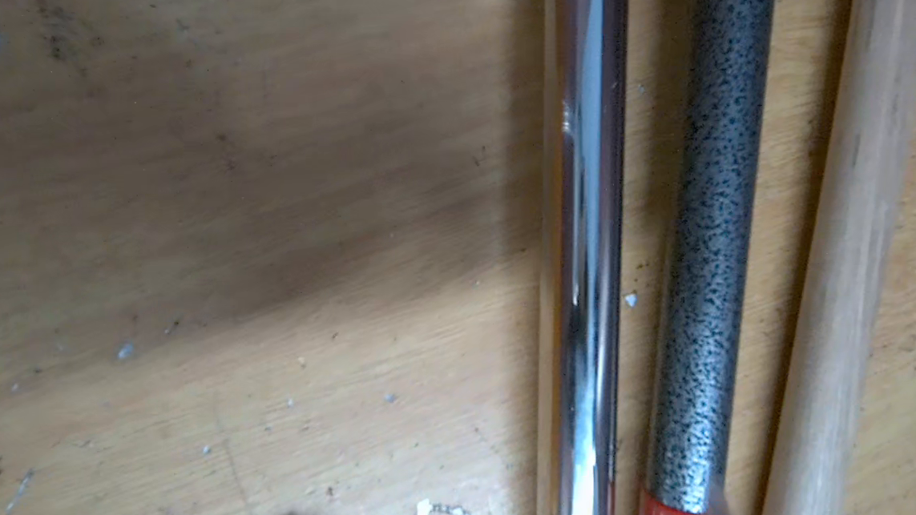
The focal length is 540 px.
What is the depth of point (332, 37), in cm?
13.8
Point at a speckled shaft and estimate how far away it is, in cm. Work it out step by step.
Pixel: (687, 390)
Edges: (686, 129), (758, 137)
Size in the image = sqrt((758 - 686)^2 + (137 - 129)^2) = 72 px
Physical size: about 1.8 cm
Distance = focal length * physical size / size in the image = 540 * 1.8 / 72 = 13.5 cm
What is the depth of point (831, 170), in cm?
16.4
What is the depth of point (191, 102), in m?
0.133
